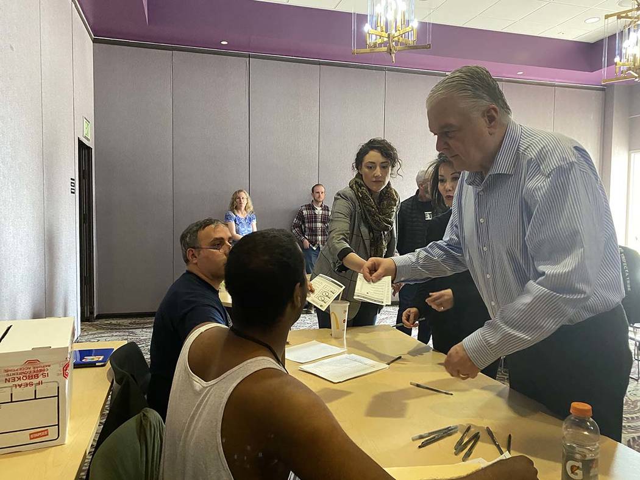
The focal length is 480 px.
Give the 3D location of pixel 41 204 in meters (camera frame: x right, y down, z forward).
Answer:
(-1.81, -0.23, 3.15)

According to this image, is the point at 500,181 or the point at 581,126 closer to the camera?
the point at 500,181

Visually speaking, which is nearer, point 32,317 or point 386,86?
point 32,317

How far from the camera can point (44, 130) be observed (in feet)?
10.6

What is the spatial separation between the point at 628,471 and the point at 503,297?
0.51m

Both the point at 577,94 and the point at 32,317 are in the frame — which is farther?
the point at 577,94

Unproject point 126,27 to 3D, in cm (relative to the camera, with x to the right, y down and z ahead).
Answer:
(-215, -236, 538)

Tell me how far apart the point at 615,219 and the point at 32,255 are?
8.03 metres

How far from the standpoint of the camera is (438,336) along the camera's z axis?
2193mm

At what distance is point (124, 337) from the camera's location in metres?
4.91

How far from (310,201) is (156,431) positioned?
5543mm

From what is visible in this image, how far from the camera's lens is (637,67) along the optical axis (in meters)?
4.25

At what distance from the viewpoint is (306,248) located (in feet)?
20.6

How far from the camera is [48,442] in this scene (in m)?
1.28

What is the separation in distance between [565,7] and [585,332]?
18.7ft

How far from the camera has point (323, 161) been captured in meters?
6.62

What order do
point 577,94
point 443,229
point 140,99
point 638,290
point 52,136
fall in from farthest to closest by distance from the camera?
point 577,94, point 140,99, point 52,136, point 443,229, point 638,290

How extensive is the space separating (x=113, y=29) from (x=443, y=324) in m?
5.14

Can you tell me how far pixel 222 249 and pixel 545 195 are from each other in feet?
4.47

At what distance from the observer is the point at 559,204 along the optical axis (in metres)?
1.20

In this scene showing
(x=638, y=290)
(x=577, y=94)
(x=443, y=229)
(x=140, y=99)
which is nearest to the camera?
(x=638, y=290)

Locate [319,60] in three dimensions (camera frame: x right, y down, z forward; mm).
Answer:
(-4, -2414, 6516)

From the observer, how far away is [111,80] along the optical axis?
19.0 ft
